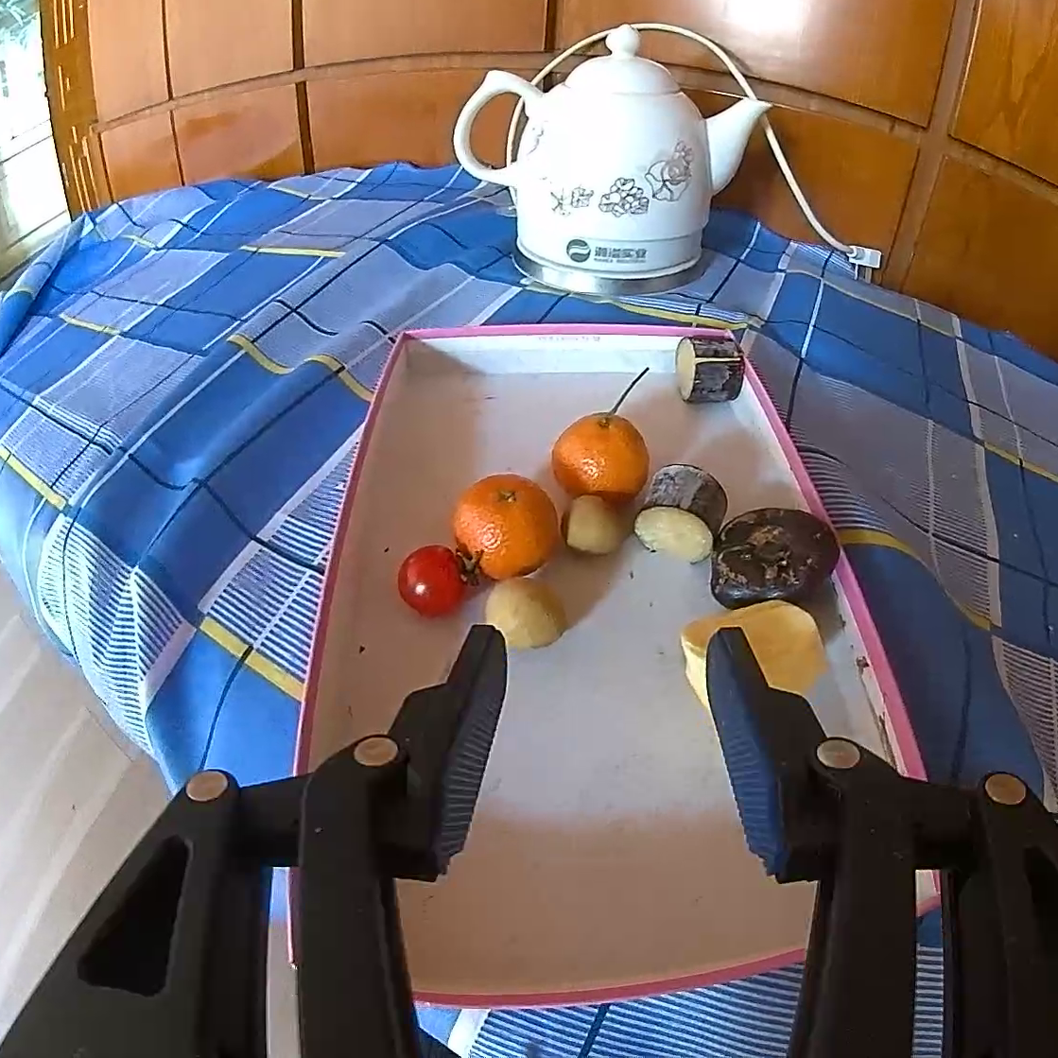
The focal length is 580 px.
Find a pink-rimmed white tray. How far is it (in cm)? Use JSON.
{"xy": [605, 872], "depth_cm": 14.8}
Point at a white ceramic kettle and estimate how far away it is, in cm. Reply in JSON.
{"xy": [615, 176], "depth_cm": 34.2}
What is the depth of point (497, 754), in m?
0.173
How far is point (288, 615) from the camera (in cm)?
20.0
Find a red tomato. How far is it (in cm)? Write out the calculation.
Pixel: (431, 581)
Opposite edges: (421, 547), (441, 615)
Apparent span = √((441 − 421)² + (615 − 547)²) = 71 px
True span ≈ 2.5 cm
Depth = focal length × true span ÷ apparent span = 580 × 2.5 ÷ 71 = 20.4 cm
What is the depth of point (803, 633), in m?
0.180
